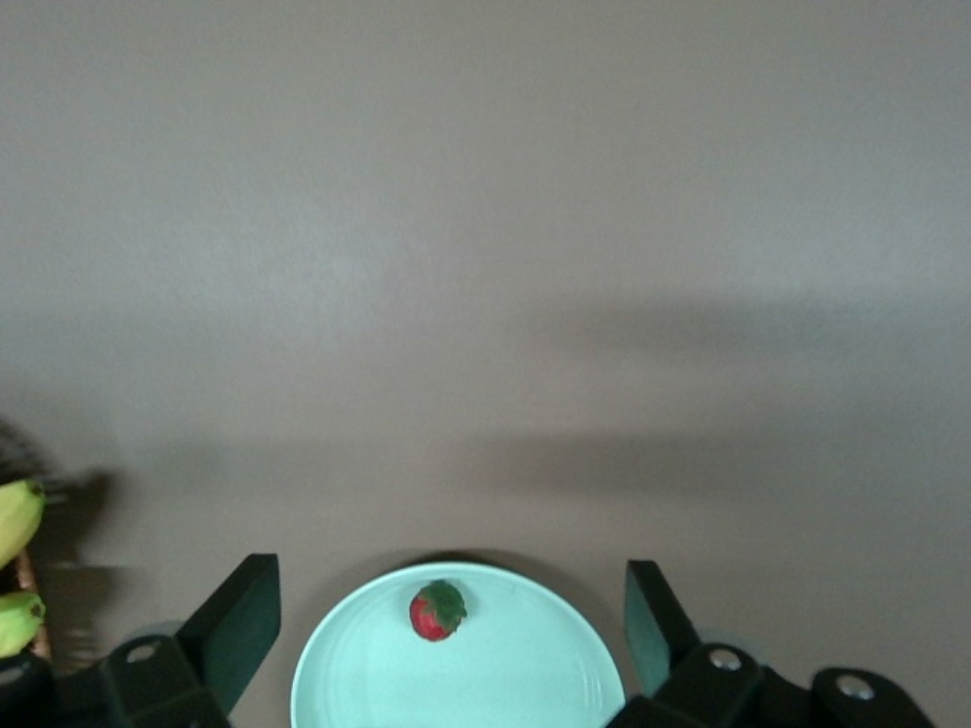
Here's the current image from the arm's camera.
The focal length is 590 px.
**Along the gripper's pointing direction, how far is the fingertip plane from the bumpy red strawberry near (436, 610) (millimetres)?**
161 mm.

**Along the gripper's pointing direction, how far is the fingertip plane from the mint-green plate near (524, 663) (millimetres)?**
186 mm.

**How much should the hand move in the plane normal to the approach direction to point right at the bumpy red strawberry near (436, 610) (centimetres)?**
Left 2 cm and down 9 cm.

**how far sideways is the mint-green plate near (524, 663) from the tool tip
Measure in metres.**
Right 0.03 m.

